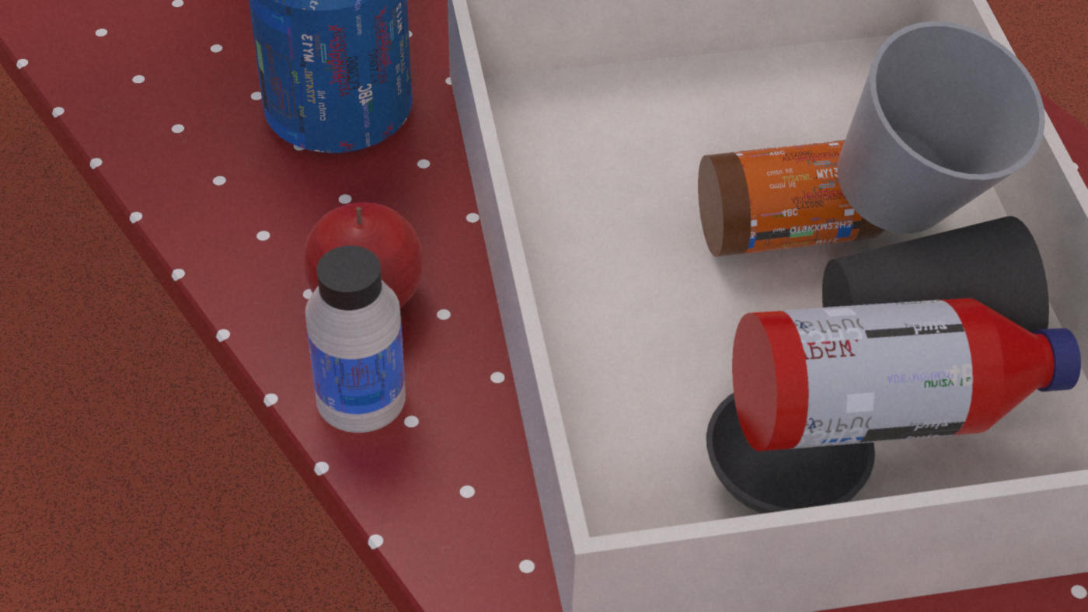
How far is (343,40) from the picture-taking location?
37.65 inches

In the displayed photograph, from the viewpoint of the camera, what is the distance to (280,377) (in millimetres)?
913

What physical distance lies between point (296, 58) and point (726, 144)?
9.94 inches

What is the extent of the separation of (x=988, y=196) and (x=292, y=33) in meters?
0.400

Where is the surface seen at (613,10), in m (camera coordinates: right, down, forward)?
(0.041, -0.174, 1.046)

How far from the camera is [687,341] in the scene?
3.051 ft

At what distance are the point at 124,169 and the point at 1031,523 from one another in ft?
1.758

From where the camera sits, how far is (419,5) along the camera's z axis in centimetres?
111.5

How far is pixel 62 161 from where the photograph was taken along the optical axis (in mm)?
1976

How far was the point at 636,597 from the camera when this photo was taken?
2.588 feet

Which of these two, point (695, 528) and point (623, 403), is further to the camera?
point (623, 403)

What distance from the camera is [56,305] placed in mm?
1833

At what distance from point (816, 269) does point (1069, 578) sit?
0.220m

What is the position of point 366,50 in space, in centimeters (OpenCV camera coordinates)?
(-9.7, -13.9, 96.8)

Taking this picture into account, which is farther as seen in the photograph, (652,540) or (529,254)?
(529,254)

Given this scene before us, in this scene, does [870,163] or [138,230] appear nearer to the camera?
[870,163]

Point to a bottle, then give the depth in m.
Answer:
(776, 199), 0.934 m

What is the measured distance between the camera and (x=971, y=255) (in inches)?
34.42
